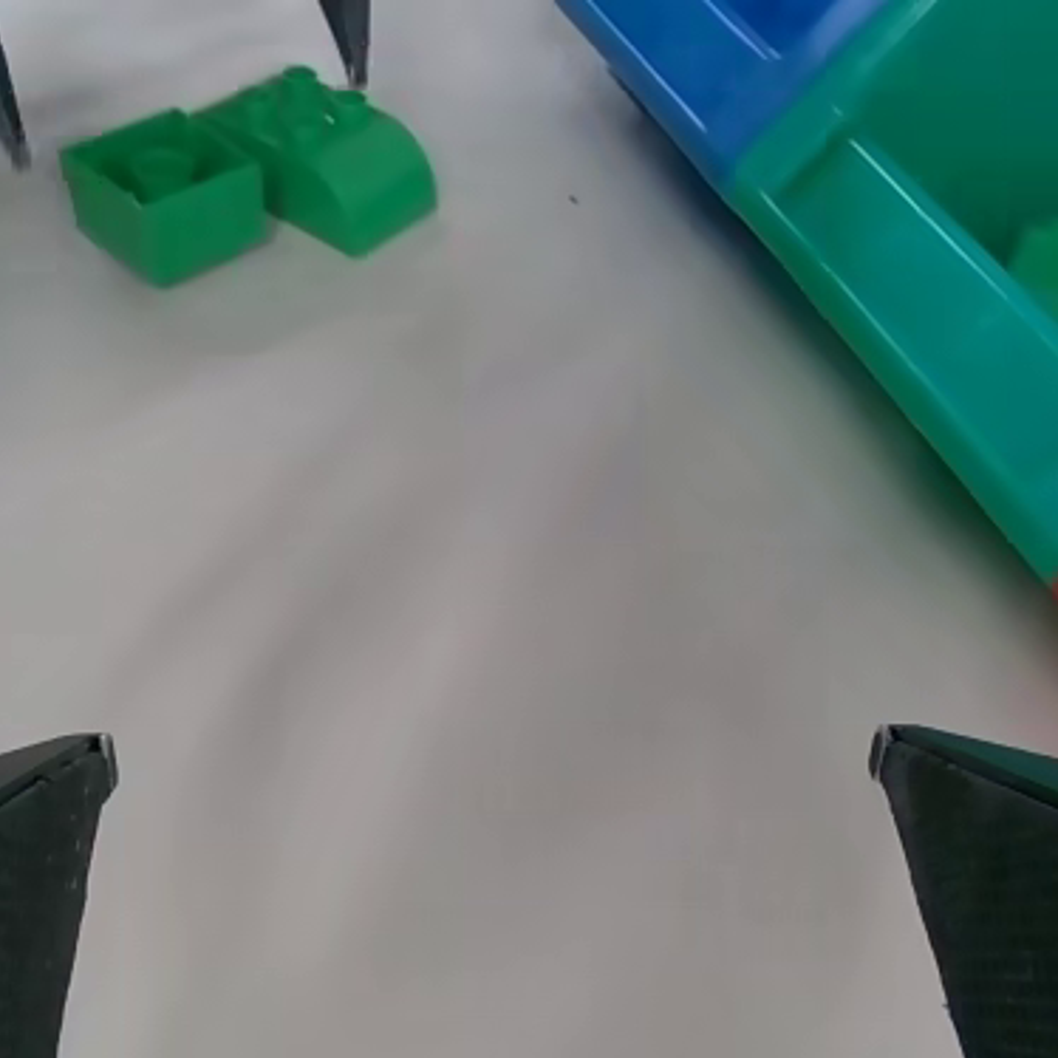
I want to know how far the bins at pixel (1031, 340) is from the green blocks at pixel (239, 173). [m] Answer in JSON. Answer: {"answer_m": 0.164}
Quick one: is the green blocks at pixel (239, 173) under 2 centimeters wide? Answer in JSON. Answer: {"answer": false}
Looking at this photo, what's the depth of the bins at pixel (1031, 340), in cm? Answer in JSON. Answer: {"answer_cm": 18.9}
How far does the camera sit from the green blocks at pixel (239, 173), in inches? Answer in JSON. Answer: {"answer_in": 9.6}
